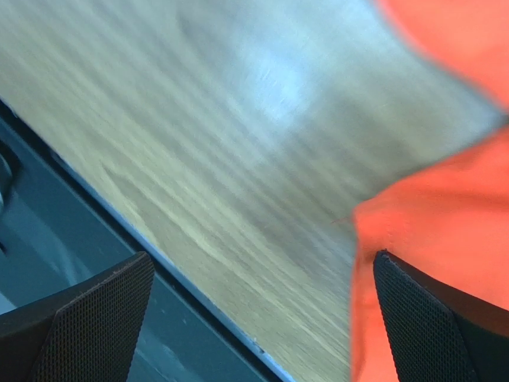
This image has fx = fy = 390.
1. Drag the rail located at (73, 212) horizontally toward the nearest side edge of the frame. Which of its sides is at the front, left or right?
(1) left
(2) right
1
2. Would the rail located at (73, 212) be right of centre in a horizontally flipped copy of this image?
(1) yes
(2) no
1
